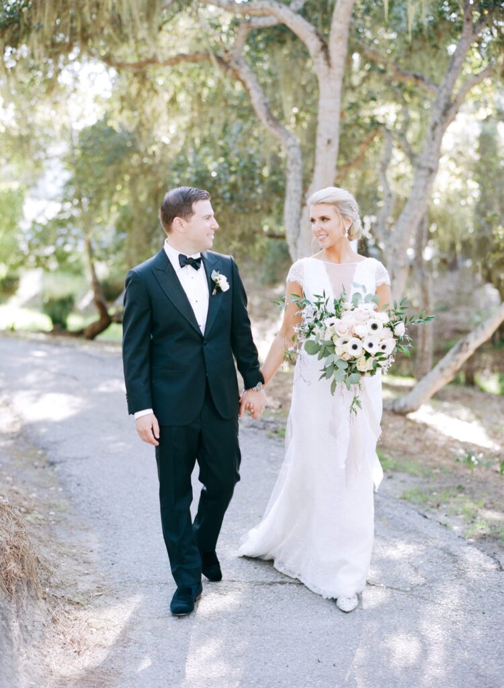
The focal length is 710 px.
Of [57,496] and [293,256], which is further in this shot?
[293,256]

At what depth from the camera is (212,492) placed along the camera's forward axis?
12.1 ft

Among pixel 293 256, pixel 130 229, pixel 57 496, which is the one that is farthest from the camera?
pixel 130 229

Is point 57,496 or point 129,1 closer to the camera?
point 57,496

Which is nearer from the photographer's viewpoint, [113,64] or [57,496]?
[57,496]

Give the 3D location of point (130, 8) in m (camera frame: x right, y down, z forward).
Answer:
(-1.42, -3.91, 8.31)

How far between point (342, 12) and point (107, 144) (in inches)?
284

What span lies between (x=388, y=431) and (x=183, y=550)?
18.4 ft

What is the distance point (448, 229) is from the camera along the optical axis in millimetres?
14781

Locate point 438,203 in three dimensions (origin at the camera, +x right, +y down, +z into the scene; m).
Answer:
(3.82, -2.88, 14.63)

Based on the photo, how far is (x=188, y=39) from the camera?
33.3 feet

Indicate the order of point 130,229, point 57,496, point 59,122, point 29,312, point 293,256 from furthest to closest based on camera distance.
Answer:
point 29,312 → point 130,229 → point 59,122 → point 293,256 → point 57,496

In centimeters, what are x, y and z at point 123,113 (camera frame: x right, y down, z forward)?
(-213, -381, 1181)

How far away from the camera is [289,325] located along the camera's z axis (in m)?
3.97

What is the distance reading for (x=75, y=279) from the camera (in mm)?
19688

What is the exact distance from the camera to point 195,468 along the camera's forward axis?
20.5ft

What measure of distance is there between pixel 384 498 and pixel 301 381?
222cm

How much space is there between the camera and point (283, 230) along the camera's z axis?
1412cm

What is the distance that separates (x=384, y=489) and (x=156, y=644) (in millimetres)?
3227

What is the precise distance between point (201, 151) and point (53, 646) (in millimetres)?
10725

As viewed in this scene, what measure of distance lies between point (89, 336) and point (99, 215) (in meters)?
3.60

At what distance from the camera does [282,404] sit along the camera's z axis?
9.18m

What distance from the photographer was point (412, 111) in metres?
13.4
